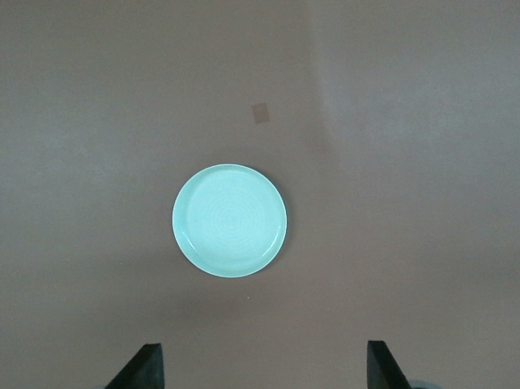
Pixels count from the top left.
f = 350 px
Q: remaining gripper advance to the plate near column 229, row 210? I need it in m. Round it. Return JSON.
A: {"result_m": 0.41}
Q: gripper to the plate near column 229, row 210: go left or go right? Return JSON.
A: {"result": "left"}
